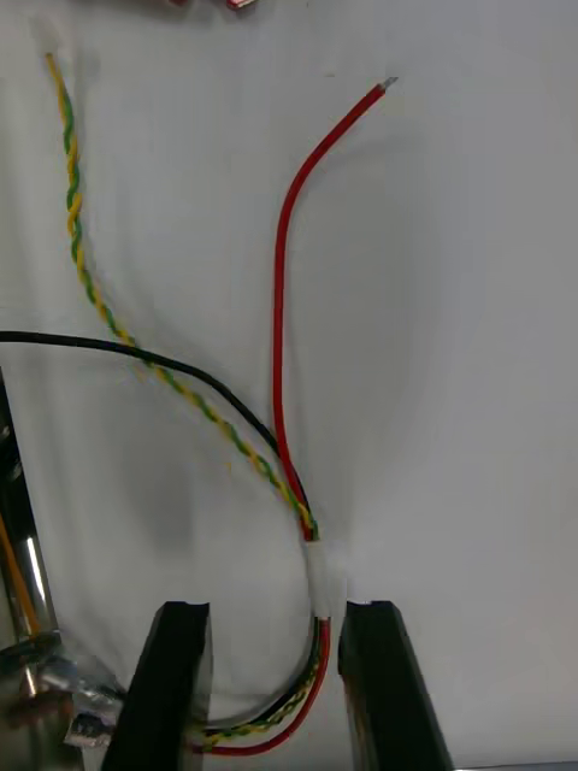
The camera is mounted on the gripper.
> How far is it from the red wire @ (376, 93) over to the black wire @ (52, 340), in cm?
8.0 centimeters
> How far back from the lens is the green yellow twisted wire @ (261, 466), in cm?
10.9 centimeters
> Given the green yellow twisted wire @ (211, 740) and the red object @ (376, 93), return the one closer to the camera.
the red object
